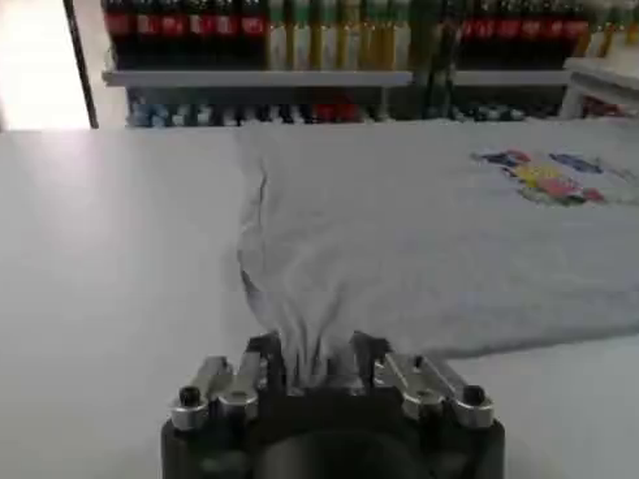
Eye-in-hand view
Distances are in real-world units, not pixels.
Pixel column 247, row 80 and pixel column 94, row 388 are 110.0 centimetres apart.
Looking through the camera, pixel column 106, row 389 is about 18.3 centimetres away.
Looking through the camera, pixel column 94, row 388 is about 18.4 centimetres away.
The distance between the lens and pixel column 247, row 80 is 115.9 centimetres.
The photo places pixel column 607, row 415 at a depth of 19.2 centimetres.
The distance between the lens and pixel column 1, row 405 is 17.3 centimetres.
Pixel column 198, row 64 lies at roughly 118.2 centimetres from the camera.
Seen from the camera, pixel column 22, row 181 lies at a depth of 34.0 centimetres.
